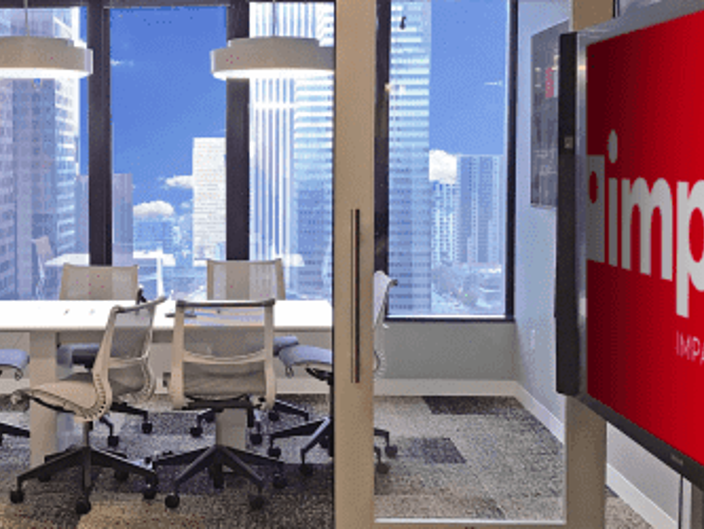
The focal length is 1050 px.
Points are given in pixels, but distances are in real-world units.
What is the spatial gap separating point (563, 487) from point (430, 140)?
1.36 metres

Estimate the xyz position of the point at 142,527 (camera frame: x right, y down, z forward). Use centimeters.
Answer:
(-85, 107, 418)

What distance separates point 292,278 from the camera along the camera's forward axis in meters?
5.63

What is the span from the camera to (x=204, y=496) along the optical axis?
465 cm

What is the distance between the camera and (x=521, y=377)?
13.2 ft

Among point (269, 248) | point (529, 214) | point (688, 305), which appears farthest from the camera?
point (269, 248)

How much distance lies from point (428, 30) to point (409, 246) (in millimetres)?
782

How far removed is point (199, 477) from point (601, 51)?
303 cm

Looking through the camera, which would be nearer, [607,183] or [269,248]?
[607,183]

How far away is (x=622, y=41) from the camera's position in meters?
2.54

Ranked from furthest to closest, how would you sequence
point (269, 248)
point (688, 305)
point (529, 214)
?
point (269, 248)
point (529, 214)
point (688, 305)

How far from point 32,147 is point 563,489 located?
419 centimetres

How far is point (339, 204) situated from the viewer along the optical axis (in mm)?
3812

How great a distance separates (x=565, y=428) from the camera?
3976 mm

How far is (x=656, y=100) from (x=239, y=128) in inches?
184

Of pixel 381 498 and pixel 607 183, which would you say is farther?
pixel 381 498

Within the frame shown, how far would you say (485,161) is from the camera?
3.95 meters

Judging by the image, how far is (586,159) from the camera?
273 centimetres

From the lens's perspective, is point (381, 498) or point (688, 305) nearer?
point (688, 305)

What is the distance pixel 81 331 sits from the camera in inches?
191

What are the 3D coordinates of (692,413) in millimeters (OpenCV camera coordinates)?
(677, 300, 2232)

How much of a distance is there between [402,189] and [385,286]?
1.18 ft

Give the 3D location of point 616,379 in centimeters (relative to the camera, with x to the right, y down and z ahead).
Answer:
(62, 27, 261)
